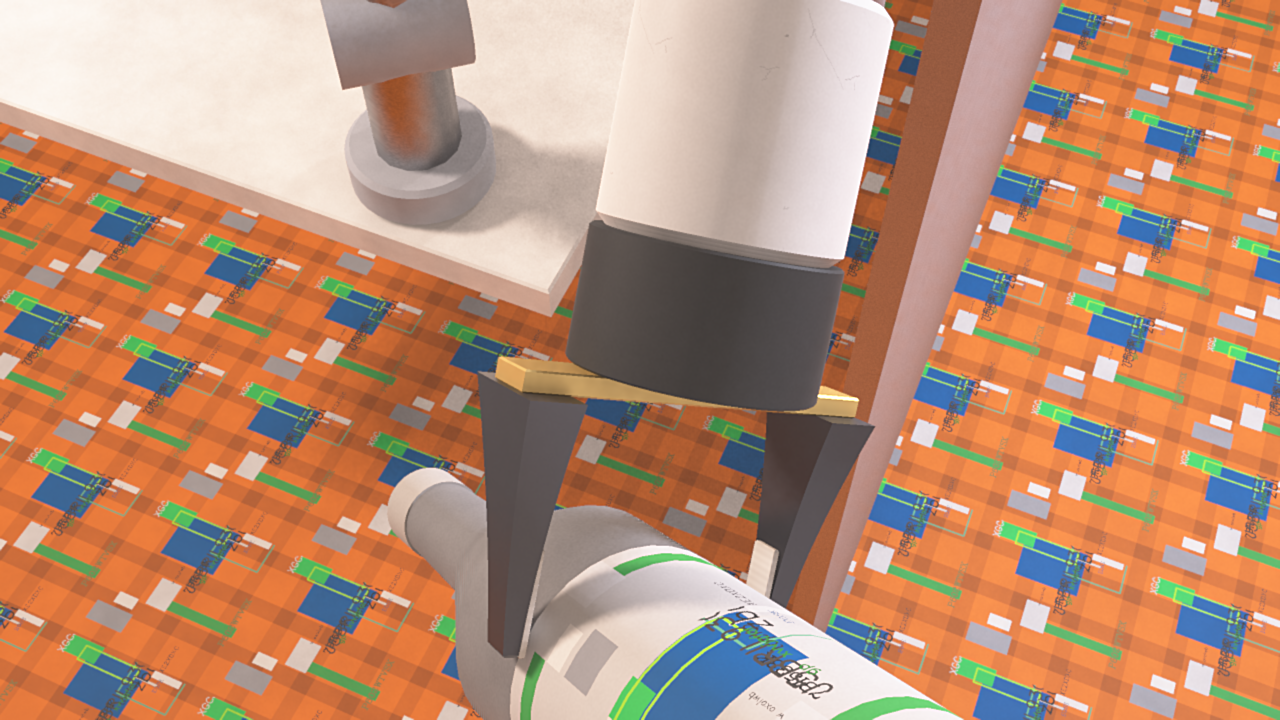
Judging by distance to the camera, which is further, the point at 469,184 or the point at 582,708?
the point at 469,184

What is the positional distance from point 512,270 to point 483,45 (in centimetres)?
22.2

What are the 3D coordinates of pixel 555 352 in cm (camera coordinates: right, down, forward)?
(-10.7, -1.0, 172.1)

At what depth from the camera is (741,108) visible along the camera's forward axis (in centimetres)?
32.6

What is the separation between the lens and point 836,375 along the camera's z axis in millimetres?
1702

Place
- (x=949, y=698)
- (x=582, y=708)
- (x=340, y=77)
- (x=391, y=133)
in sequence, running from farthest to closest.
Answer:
1. (x=949, y=698)
2. (x=391, y=133)
3. (x=340, y=77)
4. (x=582, y=708)

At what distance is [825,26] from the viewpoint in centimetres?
32.6

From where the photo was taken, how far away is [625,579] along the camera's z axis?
0.356m

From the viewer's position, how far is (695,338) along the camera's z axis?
0.333 metres

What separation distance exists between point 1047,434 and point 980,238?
310 mm

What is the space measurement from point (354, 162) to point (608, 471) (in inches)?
30.01

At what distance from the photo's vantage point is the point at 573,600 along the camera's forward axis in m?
0.357

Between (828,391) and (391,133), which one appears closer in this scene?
(828,391)

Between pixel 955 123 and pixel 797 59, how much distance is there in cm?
37.9

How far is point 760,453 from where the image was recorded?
1.638 meters

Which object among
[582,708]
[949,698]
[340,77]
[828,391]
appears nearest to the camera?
[582,708]

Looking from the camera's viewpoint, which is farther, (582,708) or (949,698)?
(949,698)

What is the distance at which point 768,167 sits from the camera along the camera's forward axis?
0.328 meters

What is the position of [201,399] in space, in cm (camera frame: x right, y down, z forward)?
(-54.3, 4.9, 167.9)

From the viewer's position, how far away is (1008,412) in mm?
1672

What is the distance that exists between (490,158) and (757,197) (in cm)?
63.3

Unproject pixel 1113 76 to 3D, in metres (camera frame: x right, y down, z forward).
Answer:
(0.699, -0.419, 2.002)

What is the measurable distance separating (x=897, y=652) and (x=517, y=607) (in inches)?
47.86
